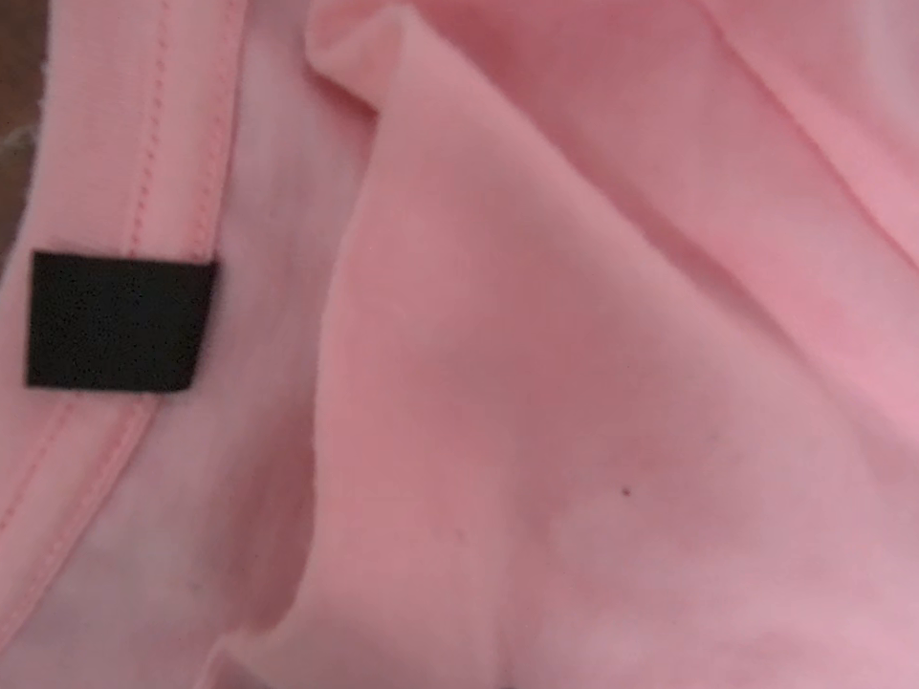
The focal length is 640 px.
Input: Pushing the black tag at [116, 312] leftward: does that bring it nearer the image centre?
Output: no
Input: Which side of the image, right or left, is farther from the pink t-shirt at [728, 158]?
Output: left
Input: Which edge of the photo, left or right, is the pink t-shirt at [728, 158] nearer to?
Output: right
